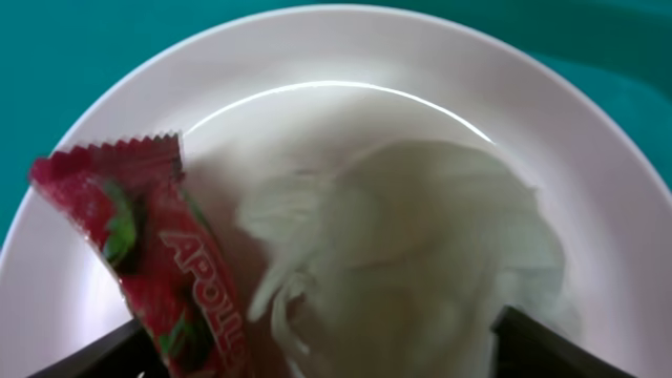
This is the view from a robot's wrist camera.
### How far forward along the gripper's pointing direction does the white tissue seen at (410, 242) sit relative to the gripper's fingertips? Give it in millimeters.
9 mm

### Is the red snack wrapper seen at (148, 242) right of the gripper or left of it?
left

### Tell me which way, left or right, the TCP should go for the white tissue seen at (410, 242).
right

